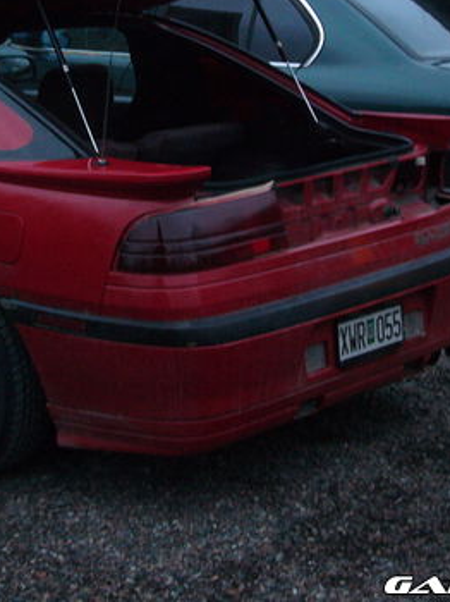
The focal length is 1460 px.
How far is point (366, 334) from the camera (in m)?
4.204
